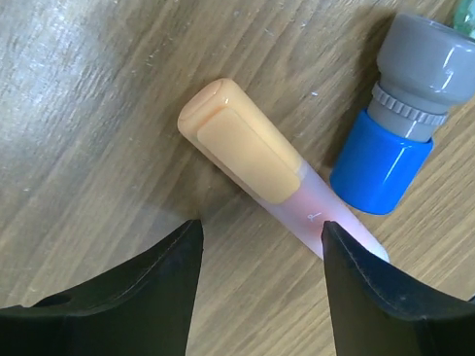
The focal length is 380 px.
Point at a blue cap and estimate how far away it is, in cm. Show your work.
Location: (378, 163)
Opposite edges: (359, 209), (394, 134)
Size in the image = sqrt((394 - 359)^2 + (209 - 134)^2) = 83 px
True size ≈ 3.0 cm
Depth = focal length * true size / size in the image = 380 * 3.0 / 83 = 13.7 cm
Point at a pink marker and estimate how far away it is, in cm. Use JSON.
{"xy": [220, 120], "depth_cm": 12.0}
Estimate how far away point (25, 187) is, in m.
0.130
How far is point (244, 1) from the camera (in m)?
0.114
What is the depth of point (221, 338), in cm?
20.0
